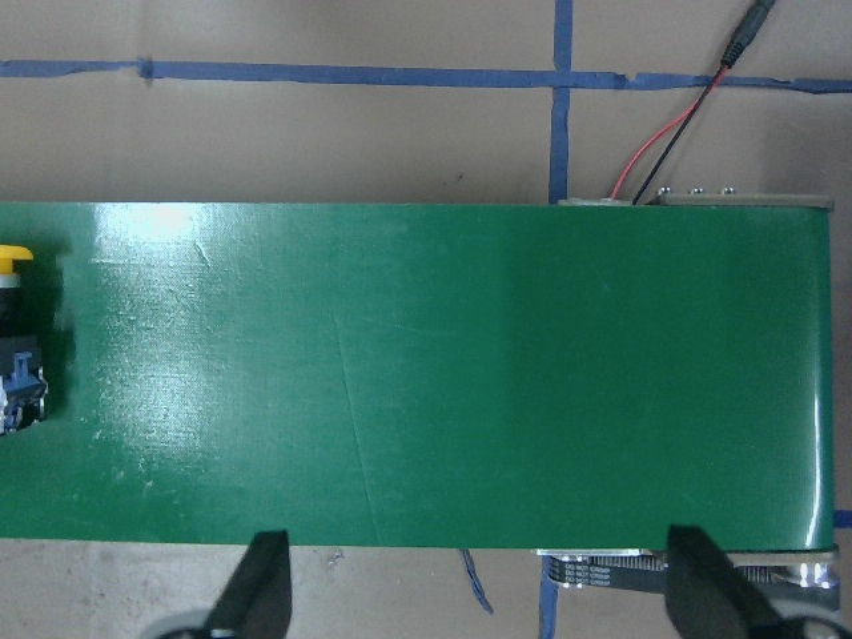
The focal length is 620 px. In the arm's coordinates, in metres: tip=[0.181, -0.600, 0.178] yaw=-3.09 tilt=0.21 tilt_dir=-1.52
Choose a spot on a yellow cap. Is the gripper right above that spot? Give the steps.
Yellow cap: pixel (9, 253)
Going straight down, the gripper lands at: (459, 480)
Offset right in the picture ≈ -0.194 m
Offset up in the picture ≈ 0.103 m
Picture right, in the arm's axes = (cos(yaw), sin(yaw)) = (cos(-3.09), sin(-3.09)) = (-0.999, -0.052)
Picture up, in the arm's axes = (-sin(yaw), cos(yaw)) = (0.052, -0.999)
Move = offset right × picture right + offset up × picture up = -0.194 × (-0.999, -0.052) + 0.103 × (0.052, -0.999) = (0.199, -0.093) m
Goal = tip + move = (0.181, -0.600) + (0.199, -0.093) = (0.380, -0.693) m
Length of the move = √(0.199² + (-0.093)²) = 0.220 m
Lined up (within 0.02 m)? 0.220 ≥ 0.02, so no
